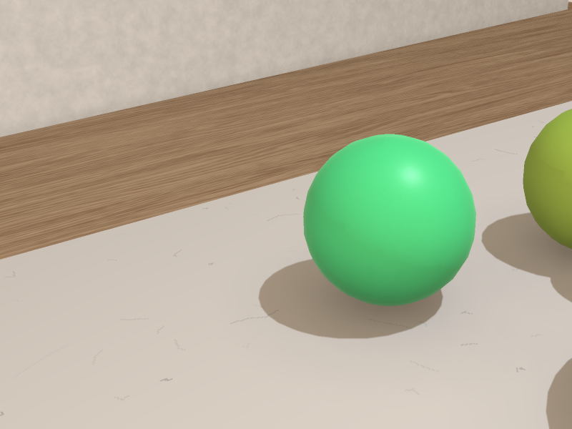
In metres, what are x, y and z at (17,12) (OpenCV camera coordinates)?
(-1.046, -0.787, 2.960)

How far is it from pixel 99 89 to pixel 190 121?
0.455 metres

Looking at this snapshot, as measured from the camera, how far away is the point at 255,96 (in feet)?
11.323

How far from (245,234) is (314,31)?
3704 mm

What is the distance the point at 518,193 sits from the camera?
0.342 meters

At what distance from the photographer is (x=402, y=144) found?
0.238 m

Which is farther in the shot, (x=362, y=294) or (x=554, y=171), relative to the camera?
(x=554, y=171)

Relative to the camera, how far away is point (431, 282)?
23.6 centimetres

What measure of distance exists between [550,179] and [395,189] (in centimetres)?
7.2

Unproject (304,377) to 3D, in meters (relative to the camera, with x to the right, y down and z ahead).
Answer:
(0.006, 0.048, 0.223)

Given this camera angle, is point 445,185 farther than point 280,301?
No

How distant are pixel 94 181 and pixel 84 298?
2.339 metres

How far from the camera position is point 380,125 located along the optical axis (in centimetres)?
296.5

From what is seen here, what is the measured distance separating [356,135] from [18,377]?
2.680 m

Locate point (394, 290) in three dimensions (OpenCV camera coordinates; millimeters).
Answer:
(34, 24, 235)

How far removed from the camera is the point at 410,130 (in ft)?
9.478

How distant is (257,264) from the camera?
0.952 feet

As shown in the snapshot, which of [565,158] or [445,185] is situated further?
[565,158]

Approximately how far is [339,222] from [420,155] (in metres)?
0.033

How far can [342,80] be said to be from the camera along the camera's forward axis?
3658 mm

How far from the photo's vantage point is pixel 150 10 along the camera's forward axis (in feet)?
10.832
